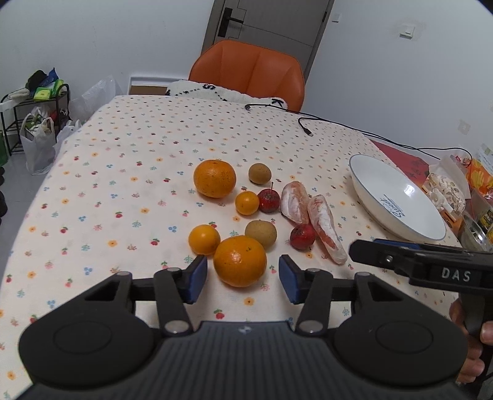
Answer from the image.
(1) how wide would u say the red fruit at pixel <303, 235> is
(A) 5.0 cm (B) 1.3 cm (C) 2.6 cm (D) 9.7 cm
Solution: C
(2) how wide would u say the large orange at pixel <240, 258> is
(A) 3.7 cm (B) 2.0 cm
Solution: A
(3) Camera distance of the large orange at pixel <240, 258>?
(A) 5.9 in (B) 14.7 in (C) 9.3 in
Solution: A
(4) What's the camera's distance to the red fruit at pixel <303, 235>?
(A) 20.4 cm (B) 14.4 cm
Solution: A
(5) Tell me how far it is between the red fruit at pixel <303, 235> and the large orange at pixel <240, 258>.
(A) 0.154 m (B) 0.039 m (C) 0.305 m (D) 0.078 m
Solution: D
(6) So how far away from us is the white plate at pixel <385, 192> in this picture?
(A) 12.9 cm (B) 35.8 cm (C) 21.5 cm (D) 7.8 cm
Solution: B
